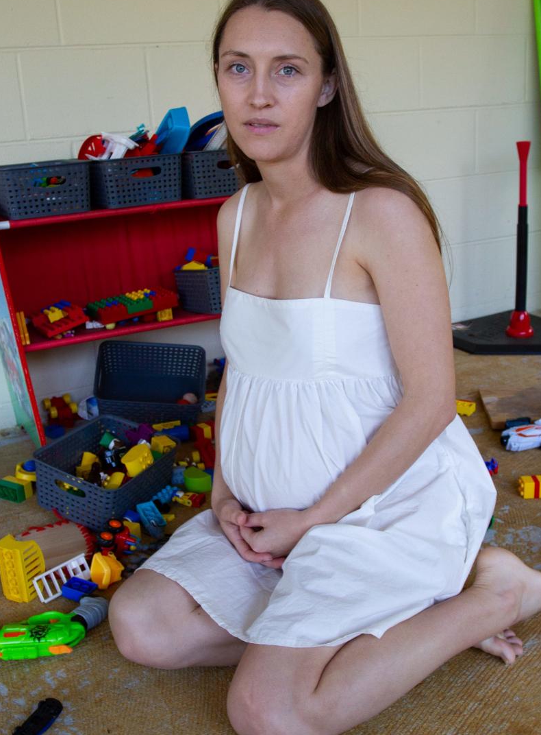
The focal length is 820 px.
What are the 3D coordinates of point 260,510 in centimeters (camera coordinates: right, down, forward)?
(-2, 25, 145)

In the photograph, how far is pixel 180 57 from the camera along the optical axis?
8.94ft

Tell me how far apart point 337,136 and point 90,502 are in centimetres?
111

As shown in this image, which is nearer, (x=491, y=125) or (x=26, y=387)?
(x=26, y=387)

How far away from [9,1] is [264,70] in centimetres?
150

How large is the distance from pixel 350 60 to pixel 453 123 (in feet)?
1.81

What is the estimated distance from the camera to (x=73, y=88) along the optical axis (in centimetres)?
257

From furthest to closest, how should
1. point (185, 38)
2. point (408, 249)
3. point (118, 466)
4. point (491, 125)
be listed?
point (491, 125)
point (185, 38)
point (118, 466)
point (408, 249)

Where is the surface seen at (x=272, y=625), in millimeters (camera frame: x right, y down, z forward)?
(4, 388, 1240)

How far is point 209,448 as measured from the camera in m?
2.36

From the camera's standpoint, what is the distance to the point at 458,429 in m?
1.49

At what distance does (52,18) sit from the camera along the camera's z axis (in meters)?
2.49

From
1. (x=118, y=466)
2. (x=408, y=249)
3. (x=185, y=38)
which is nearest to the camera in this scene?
(x=408, y=249)

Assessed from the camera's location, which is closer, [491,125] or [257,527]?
[257,527]

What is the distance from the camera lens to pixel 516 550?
5.96 feet

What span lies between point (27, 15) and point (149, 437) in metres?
1.33

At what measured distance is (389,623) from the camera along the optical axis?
1.26 meters

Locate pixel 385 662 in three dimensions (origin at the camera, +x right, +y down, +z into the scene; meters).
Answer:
(0.17, 0.44, 1.24)

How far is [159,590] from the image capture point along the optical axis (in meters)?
1.43

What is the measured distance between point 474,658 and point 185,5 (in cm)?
220

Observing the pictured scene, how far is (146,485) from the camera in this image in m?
2.10

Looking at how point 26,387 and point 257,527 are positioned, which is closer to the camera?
point 257,527

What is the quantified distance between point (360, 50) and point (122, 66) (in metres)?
0.94
